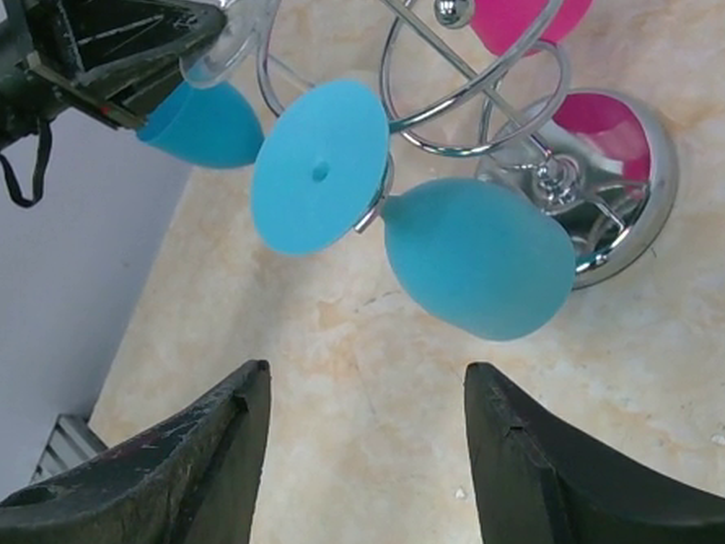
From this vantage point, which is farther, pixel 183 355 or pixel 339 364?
pixel 183 355

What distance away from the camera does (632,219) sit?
40.0 centimetres

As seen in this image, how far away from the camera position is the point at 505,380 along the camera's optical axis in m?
0.125

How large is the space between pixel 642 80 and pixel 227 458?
1.409 feet

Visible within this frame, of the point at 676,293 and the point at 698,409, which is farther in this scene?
the point at 676,293

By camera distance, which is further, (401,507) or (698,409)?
(401,507)

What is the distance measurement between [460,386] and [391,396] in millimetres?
63

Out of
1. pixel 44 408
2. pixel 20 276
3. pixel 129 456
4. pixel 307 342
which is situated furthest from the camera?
pixel 44 408

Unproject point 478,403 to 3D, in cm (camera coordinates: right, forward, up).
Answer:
(2.3, 12.8, -2.7)

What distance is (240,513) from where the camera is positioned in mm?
115

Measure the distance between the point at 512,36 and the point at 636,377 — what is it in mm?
223

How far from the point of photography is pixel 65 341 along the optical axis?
81.3 cm

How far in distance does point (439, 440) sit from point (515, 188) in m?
0.188

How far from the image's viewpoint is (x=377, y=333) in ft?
1.723

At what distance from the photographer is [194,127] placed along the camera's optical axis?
0.520m

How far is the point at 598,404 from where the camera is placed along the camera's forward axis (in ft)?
1.281

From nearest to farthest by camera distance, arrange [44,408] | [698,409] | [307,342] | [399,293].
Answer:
[698,409], [399,293], [307,342], [44,408]

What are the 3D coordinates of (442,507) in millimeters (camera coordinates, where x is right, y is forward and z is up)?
(56, 440, -164)

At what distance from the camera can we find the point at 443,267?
30.1cm

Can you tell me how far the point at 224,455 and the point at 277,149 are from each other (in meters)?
0.196

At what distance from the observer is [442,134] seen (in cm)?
54.4

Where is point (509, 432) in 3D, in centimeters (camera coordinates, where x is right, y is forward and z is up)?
(2.3, 9.9, -2.5)

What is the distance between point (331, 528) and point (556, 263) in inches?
11.55
